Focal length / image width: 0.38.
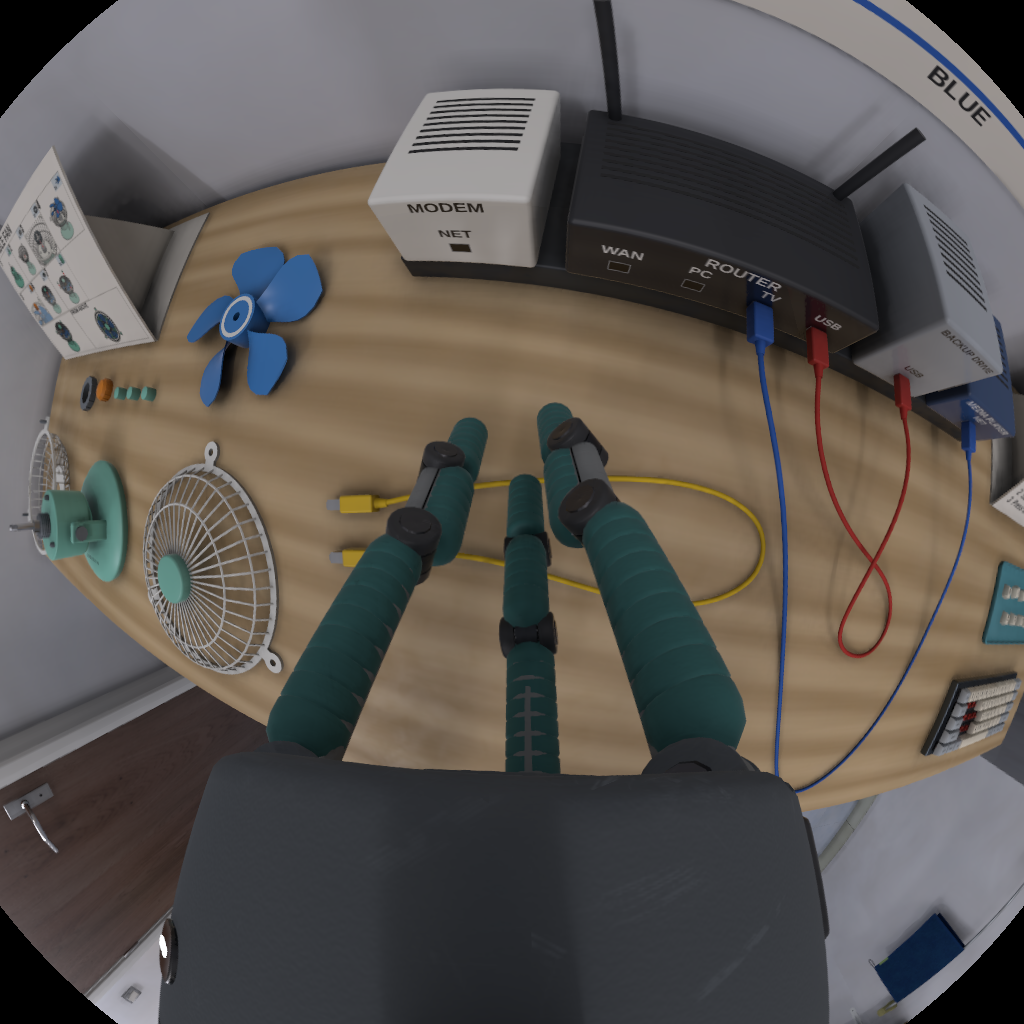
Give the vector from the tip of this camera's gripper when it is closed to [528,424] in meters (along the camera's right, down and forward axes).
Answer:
(0.010, -0.039, 0.104)

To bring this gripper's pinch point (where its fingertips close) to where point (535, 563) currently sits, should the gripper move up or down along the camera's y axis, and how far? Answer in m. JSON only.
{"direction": "down", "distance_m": 0.040}

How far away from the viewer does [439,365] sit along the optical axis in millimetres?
274

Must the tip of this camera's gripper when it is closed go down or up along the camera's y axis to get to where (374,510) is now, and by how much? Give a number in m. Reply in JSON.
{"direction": "down", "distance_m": 0.021}

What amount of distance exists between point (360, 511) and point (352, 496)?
0.01 m

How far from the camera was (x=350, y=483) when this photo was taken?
0.933 feet

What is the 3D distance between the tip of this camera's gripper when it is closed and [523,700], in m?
0.10

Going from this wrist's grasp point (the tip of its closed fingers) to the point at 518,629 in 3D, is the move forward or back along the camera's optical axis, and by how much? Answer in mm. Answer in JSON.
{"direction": "back", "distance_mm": 44}

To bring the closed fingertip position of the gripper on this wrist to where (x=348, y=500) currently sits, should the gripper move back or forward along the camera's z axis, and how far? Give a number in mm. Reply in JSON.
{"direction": "forward", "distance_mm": 103}

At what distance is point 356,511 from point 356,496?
1.1cm

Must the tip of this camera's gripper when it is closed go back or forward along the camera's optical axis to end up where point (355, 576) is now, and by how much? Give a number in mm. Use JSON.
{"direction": "back", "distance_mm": 83}

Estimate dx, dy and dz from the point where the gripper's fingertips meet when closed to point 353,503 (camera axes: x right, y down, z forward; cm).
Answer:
(-11.7, 1.6, 10.2)

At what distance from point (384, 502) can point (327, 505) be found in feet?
0.16

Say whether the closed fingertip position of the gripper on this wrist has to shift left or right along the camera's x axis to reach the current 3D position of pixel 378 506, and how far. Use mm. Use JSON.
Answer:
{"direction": "left", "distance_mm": 99}

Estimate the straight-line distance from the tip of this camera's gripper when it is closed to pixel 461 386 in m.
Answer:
0.13

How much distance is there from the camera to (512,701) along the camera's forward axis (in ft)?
0.35

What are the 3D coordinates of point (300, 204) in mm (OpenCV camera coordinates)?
(-227, -331, 282)

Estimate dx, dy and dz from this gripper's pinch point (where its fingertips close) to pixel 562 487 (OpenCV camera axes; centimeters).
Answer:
(1.2, 1.5, -5.9)

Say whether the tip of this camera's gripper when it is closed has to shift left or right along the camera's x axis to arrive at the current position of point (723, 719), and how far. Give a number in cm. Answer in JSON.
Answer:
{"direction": "right", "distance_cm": 2.6}

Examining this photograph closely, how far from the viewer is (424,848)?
19 millimetres
